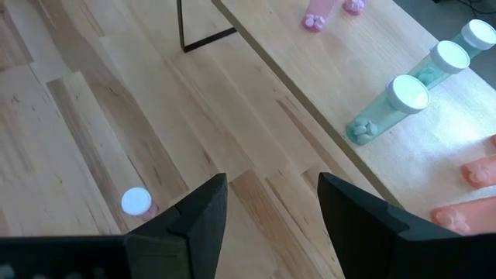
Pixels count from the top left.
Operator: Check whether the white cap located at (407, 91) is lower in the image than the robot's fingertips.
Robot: No.
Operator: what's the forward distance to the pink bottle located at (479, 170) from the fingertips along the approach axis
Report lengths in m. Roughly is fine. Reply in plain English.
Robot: Moving straight along its axis, the tool tip reaches the level of the pink bottle located at (479, 170) after 0.09 m.
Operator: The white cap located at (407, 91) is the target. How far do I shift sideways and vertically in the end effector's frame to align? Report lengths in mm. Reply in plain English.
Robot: In the gripper's frame, pointing the fingers straight at the white cap located at (407, 91) calls for a shift of 86 mm right and 29 mm up.
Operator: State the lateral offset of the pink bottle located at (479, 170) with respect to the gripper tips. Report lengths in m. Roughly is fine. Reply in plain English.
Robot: The left-right offset of the pink bottle located at (479, 170) with respect to the end effector is 0.18 m right.
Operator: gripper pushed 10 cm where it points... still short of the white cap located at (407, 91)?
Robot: no
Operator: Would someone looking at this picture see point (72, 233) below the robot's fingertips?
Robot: Yes.
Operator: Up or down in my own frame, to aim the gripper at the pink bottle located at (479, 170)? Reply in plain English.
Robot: For pointing at the pink bottle located at (479, 170), the required vertical shift in the end effector's frame is down.
